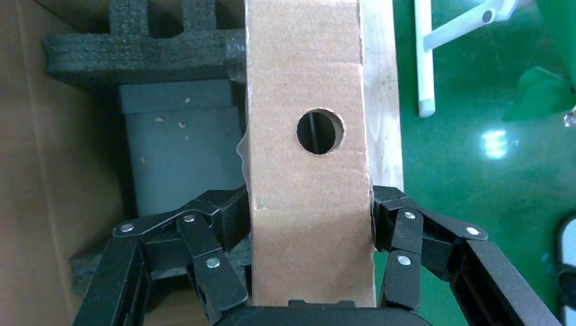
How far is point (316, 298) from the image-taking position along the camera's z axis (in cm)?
12.5

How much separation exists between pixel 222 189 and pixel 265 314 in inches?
16.01

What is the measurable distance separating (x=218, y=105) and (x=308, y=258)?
356 mm

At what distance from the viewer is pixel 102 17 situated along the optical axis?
15.56 inches

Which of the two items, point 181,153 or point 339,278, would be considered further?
point 181,153

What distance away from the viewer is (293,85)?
12.3 cm

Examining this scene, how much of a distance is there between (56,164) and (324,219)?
355 millimetres

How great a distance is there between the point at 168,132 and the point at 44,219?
0.604ft

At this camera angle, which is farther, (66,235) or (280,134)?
(66,235)

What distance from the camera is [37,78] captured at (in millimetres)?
326

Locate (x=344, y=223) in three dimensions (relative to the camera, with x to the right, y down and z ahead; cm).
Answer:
(2.3, 2.4, 12.5)

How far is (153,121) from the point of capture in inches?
17.00

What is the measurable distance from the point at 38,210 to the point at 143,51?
209 millimetres

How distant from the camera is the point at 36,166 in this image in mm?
308

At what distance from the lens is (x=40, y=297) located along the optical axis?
289 mm

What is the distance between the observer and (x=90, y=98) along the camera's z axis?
1.348 ft

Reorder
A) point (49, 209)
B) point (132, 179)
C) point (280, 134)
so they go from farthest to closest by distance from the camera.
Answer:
point (132, 179)
point (49, 209)
point (280, 134)

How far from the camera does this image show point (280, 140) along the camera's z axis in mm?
123

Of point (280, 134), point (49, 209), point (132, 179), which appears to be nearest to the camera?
point (280, 134)

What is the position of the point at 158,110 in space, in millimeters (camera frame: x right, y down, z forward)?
(-188, -80, 422)

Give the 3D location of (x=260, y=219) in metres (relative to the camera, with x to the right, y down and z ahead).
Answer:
(-0.012, 0.022, 0.122)

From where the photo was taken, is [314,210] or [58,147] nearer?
[314,210]
